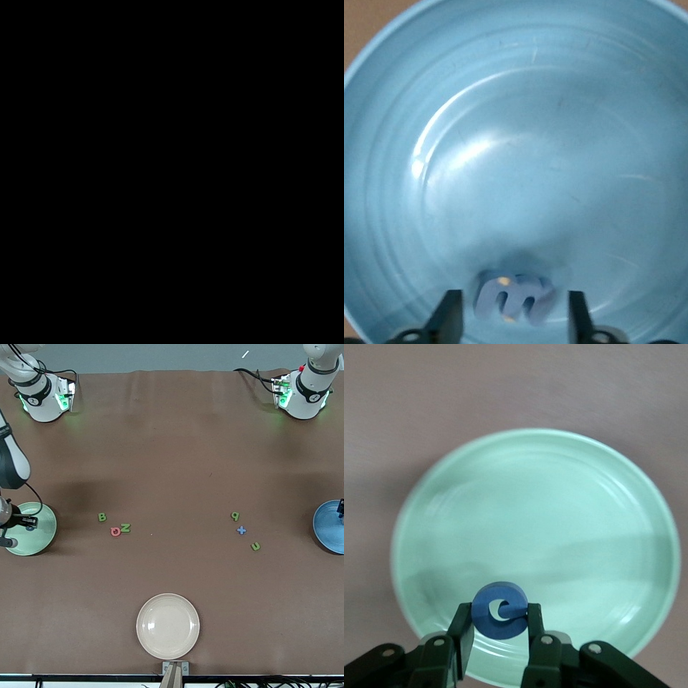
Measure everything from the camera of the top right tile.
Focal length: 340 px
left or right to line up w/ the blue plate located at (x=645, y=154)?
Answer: I'd say right.
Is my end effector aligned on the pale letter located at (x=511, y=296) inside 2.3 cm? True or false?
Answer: True
